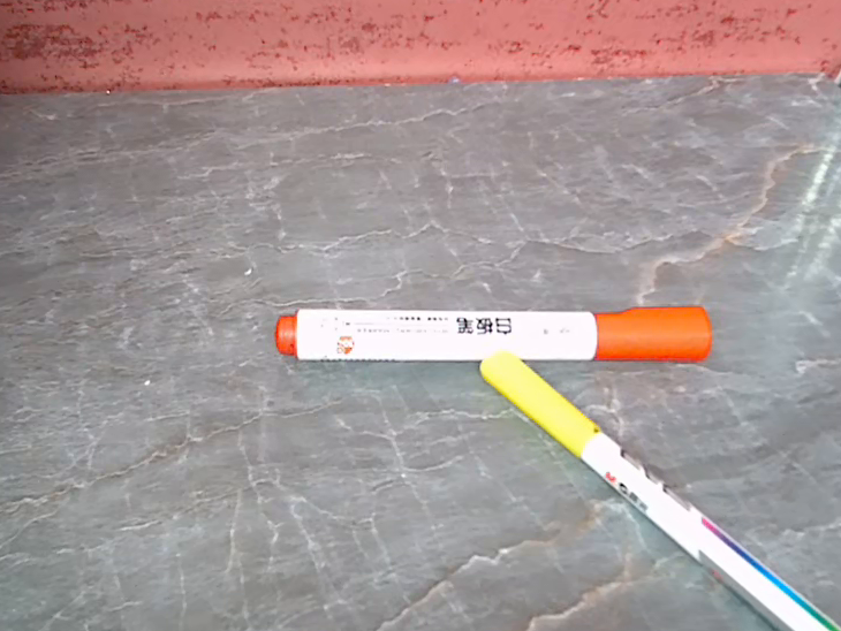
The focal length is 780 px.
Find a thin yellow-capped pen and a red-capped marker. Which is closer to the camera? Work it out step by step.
Thin yellow-capped pen: pixel (687, 515), depth ≈ 21.3 cm
Red-capped marker: pixel (493, 337), depth ≈ 25.7 cm
Compare the depths: 21.3 < 25.7
Closer to the camera: thin yellow-capped pen
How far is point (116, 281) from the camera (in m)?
0.302
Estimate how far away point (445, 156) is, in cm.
35.8
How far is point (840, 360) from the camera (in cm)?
26.4
